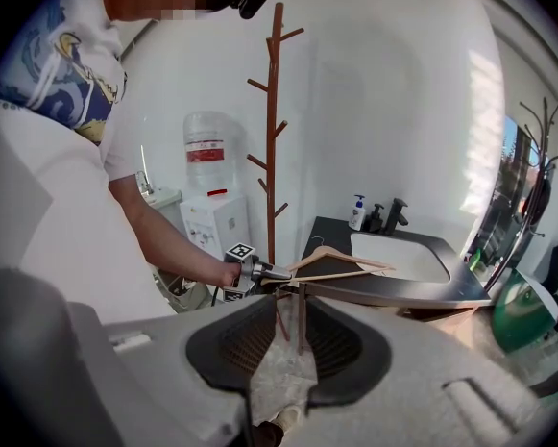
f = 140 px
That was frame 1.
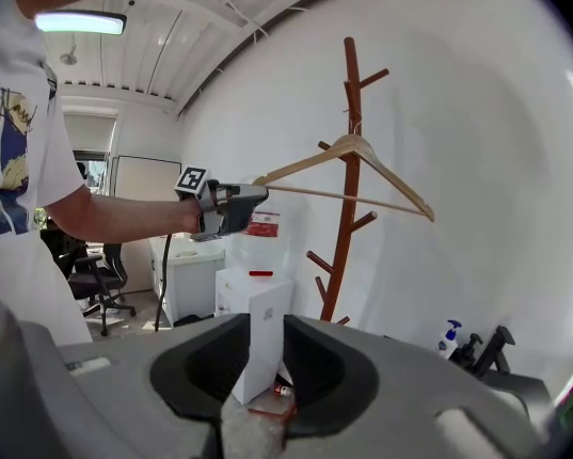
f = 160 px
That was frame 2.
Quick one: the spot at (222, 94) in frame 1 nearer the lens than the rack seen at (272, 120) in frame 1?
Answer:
nope
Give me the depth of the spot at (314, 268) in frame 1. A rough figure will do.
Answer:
18 in
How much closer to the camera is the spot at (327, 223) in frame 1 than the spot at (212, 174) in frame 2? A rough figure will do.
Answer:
23 in
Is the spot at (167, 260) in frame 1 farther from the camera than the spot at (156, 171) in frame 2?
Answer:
nope
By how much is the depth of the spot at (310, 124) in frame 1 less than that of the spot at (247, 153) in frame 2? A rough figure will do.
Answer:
15 in
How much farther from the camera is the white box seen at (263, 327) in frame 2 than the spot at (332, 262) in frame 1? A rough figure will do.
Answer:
8 in
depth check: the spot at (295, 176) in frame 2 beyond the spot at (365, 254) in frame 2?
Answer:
yep
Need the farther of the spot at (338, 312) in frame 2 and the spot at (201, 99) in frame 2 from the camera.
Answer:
the spot at (201, 99) in frame 2
